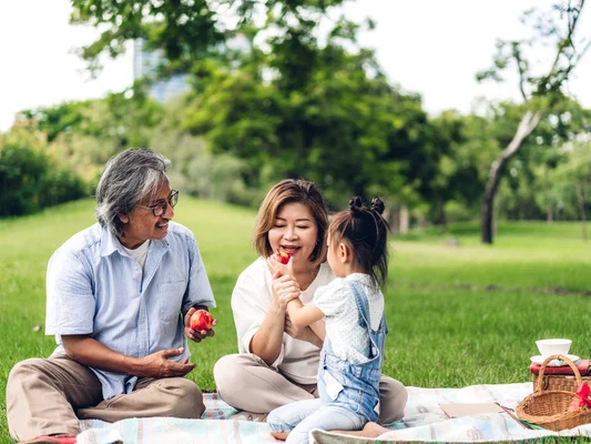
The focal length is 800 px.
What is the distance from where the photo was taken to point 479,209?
4297 cm

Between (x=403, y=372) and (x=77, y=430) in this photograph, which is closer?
(x=77, y=430)

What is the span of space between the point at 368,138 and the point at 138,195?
97.4 ft

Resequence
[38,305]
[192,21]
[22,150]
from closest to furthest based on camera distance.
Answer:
[38,305] → [192,21] → [22,150]

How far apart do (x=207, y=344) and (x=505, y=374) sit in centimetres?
289

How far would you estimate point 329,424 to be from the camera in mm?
3568

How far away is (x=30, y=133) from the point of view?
2001cm

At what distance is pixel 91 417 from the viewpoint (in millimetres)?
4047

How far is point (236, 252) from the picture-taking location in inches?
676

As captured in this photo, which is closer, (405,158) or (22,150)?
(22,150)

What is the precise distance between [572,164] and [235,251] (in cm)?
1033

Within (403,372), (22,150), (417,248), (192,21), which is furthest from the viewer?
(417,248)

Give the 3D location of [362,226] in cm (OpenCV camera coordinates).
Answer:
(30, 2, 364)

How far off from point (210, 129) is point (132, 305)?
3127cm

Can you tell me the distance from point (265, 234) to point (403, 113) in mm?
34614

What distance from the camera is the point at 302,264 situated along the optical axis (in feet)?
14.0

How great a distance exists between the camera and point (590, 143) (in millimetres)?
21769

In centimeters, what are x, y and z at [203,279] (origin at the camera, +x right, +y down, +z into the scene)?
(-51, 32, 443)

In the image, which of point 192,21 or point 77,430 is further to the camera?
point 192,21

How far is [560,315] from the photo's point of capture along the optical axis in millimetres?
8412

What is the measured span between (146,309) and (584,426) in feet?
7.38

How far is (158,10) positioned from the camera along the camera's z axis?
1051 cm

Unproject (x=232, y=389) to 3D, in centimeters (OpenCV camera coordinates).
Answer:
(-34, 89, 425)
